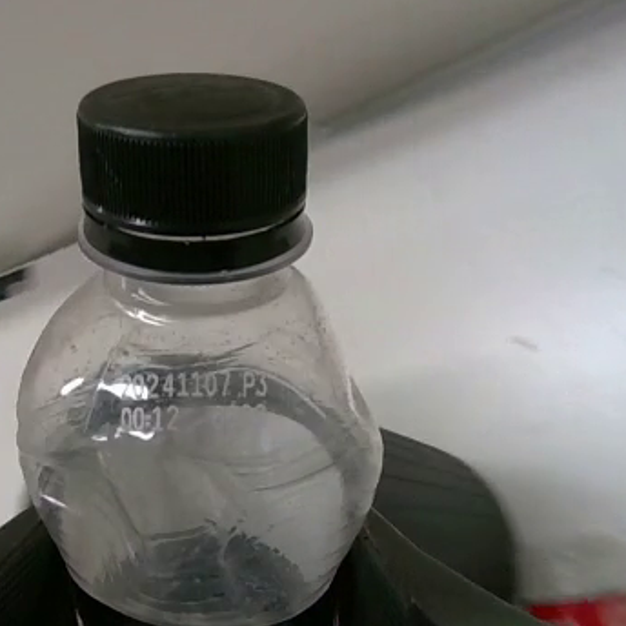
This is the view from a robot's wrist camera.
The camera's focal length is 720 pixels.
Before grasping the red label, does the gripper need to go left? (yes/no)
=> No
Would the red label remain out ahead of the end effector after it moves 20 cm forward? (yes/no)
=> No
Distance of the black-labelled bottle from the lens (centimetres)?
=> Around 9.1 cm
